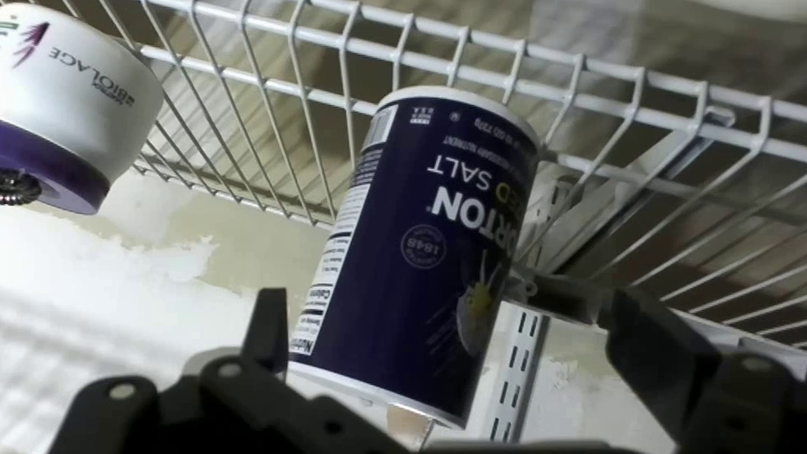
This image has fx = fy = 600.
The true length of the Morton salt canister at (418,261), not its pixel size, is 5.4in.
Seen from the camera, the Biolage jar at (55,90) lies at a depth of 12.0in.
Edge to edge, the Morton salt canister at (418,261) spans 3.1in.
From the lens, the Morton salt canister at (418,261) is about 9.6in away.
